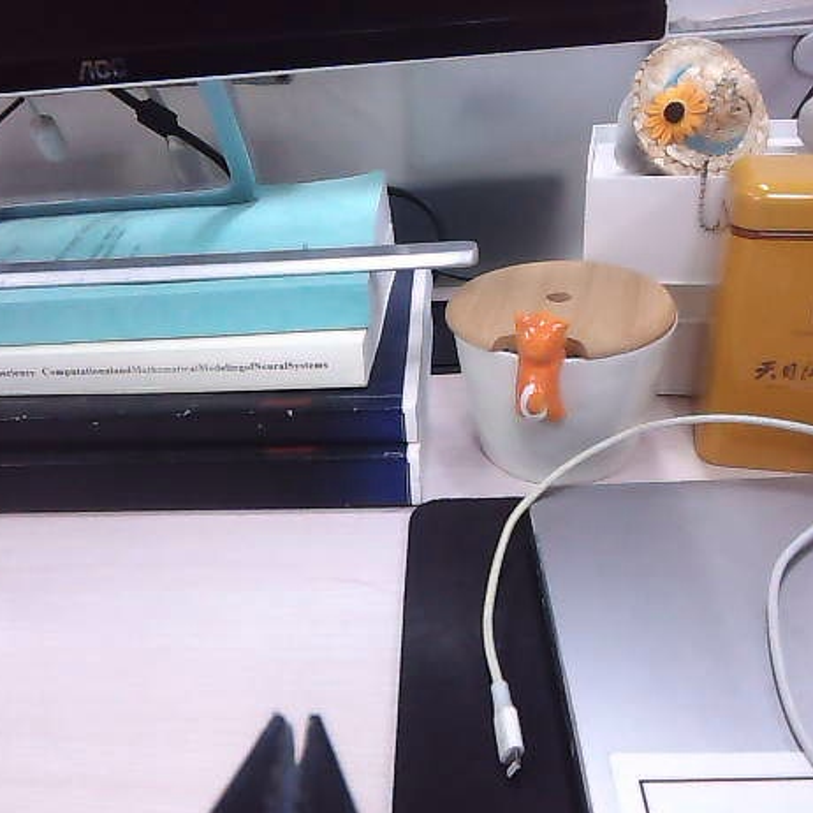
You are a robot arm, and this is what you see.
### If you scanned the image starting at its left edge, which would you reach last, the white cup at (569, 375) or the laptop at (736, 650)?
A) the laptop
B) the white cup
A)

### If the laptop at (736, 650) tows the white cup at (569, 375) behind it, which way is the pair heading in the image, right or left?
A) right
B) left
A)

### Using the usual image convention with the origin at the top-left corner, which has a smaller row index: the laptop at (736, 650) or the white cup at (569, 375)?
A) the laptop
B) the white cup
B)

